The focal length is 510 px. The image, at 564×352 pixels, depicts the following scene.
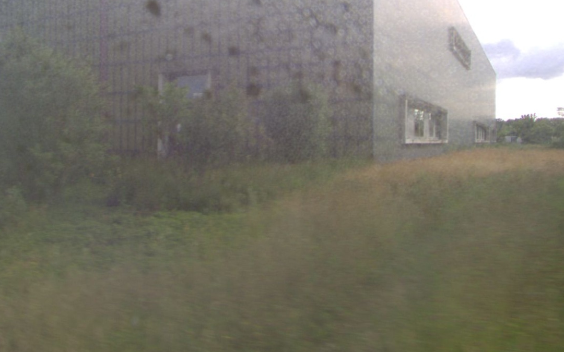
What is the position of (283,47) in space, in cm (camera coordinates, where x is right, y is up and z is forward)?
(5, 430, 1764)

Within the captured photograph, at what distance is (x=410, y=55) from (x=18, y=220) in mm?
17824

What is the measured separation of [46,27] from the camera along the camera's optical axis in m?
22.3

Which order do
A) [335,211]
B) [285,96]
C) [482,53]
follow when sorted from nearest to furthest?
[335,211] → [285,96] → [482,53]

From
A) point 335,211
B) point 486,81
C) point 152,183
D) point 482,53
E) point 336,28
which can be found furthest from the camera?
point 486,81

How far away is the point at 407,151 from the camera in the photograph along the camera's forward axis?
21.2 meters

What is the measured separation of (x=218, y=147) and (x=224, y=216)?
2110 mm

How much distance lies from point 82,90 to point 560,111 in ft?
229

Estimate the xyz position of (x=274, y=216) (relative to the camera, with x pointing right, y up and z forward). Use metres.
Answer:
(-0.11, -0.52, 7.00)

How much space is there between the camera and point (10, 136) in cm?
829

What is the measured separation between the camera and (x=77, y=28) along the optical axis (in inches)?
850

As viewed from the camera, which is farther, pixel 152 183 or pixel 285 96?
pixel 285 96

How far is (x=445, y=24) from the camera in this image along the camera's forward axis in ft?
99.0

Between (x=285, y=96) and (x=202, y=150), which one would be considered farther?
(x=285, y=96)

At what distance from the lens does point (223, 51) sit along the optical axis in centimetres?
1858

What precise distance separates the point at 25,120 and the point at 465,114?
36631 millimetres

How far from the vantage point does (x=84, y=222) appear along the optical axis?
746 cm

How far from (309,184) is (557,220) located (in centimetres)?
414

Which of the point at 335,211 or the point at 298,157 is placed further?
the point at 298,157

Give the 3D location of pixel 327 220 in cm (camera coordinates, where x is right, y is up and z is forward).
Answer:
(57, -56, 694)

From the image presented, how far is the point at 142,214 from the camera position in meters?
7.59

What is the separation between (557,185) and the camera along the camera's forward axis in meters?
13.0

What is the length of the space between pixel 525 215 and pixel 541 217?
1.32m
